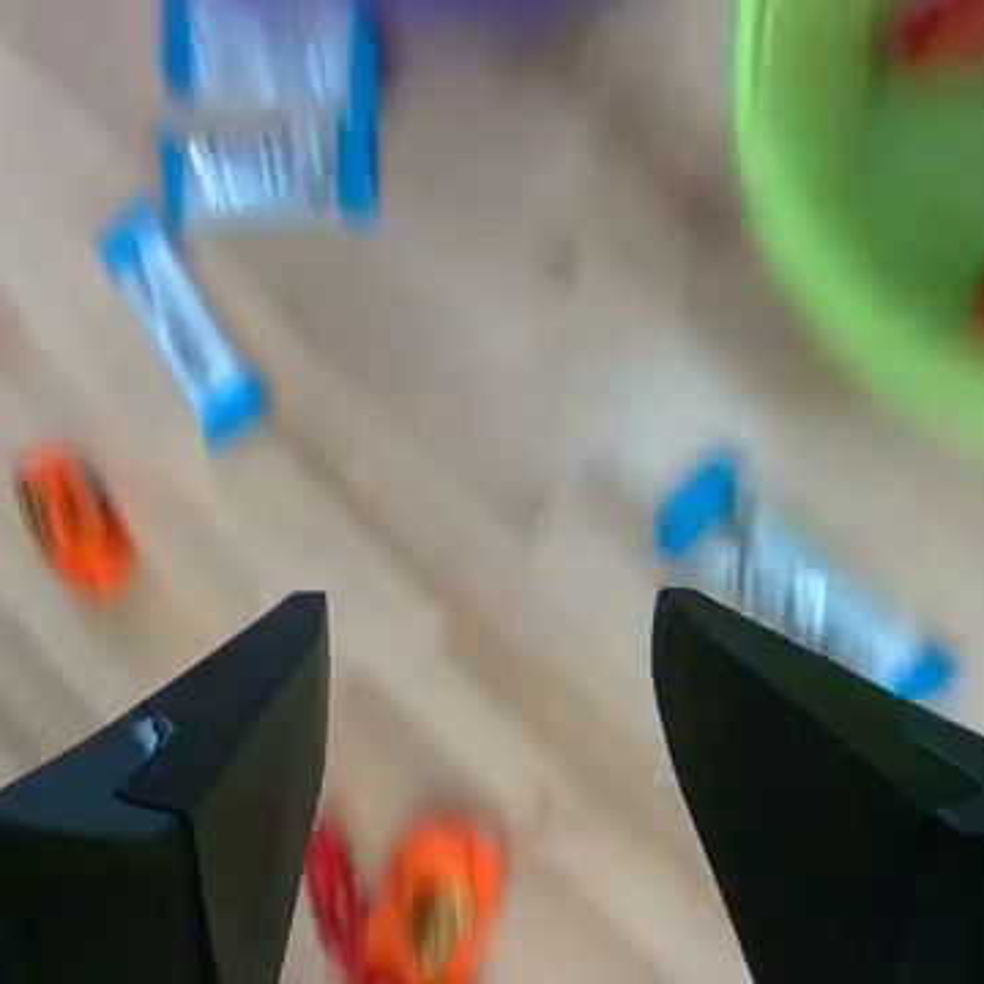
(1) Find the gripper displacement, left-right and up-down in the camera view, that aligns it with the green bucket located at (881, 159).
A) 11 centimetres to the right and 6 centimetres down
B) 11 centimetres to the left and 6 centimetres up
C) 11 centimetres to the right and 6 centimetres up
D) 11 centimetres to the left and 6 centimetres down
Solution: C
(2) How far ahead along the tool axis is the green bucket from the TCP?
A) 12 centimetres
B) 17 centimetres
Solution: B
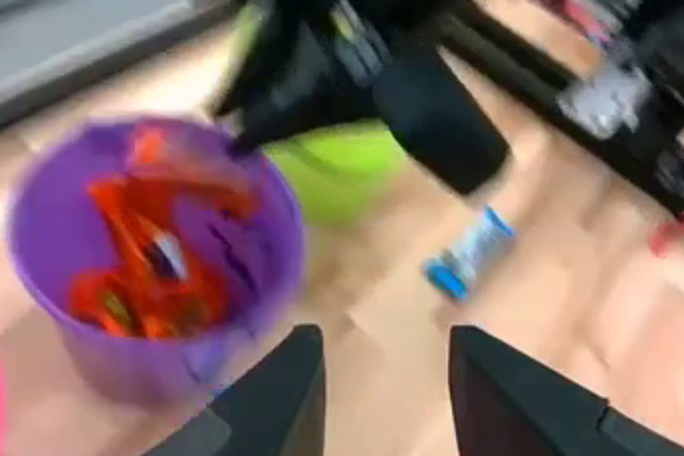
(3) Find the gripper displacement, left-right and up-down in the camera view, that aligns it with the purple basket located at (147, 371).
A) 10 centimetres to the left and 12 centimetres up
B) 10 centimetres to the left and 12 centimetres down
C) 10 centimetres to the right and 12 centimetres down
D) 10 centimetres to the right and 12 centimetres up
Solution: B
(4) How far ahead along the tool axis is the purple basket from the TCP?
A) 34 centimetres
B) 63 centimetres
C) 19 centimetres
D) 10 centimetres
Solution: C
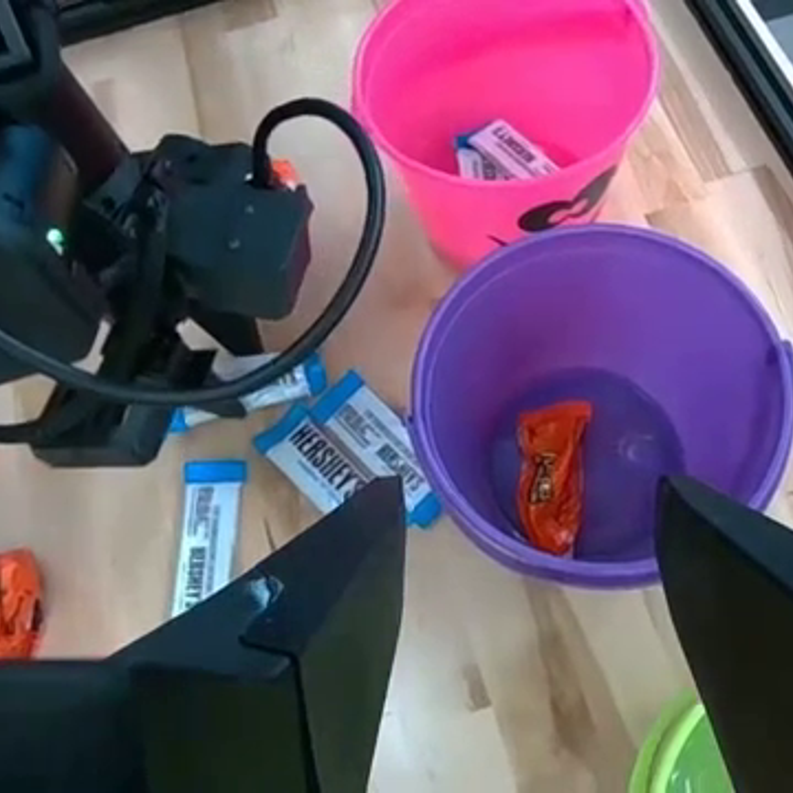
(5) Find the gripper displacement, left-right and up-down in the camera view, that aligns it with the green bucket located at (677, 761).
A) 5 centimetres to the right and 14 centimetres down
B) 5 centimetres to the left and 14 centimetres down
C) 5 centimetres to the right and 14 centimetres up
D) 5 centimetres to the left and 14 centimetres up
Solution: A
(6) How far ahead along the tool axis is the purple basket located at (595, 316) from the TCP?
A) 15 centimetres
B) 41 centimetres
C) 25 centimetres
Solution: C
